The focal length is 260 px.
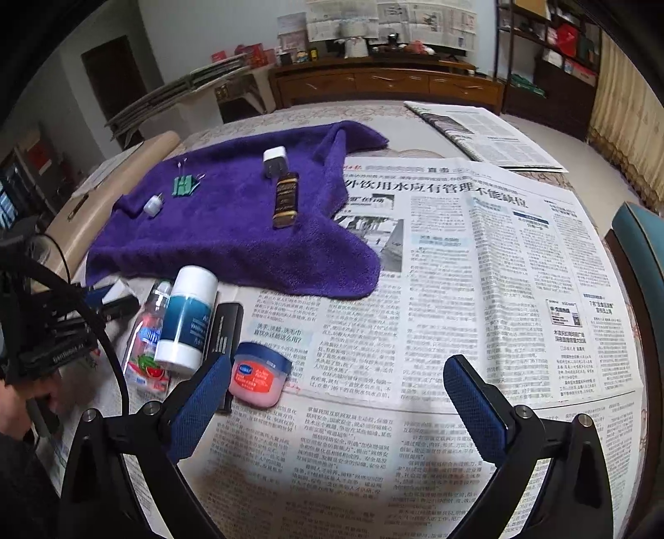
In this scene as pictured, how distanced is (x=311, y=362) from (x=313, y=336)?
0.018 m

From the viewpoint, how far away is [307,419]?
136 mm

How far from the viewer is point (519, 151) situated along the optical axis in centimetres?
27.8

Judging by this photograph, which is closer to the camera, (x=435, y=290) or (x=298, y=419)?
(x=298, y=419)

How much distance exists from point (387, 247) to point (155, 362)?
0.194 metres

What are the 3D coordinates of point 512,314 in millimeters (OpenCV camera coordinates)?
(125, 22, 150)

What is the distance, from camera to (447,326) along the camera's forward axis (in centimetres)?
15.7

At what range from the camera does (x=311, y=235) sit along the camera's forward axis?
6.51 inches

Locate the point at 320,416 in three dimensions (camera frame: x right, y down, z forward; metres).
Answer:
(-0.010, 0.078, 0.136)

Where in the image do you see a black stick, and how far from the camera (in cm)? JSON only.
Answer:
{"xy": [226, 328], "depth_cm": 16.5}

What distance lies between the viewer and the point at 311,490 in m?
0.110

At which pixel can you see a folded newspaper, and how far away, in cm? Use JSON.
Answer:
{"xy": [477, 133], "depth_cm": 31.4}

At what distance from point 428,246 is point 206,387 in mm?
182

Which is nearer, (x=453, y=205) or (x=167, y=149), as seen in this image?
(x=453, y=205)

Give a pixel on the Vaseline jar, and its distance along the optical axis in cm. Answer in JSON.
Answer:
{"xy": [259, 379], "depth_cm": 13.4}

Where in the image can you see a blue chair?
(639, 241)

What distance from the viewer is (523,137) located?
1.023 ft

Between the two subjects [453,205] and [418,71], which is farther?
[418,71]

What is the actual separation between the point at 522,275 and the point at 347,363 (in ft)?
0.505

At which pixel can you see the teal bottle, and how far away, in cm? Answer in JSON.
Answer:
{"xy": [187, 319], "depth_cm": 15.0}

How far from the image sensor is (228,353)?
154mm

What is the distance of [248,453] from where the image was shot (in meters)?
0.125
